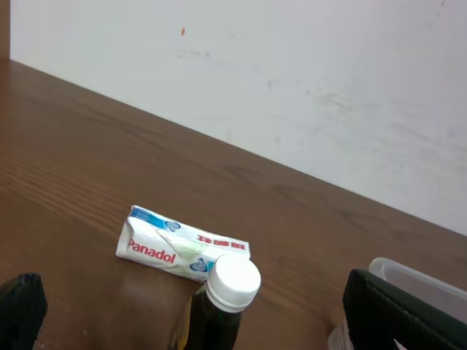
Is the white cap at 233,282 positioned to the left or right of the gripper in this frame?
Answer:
right
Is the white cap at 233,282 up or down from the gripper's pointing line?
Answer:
Down
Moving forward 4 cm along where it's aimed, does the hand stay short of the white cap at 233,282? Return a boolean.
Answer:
True
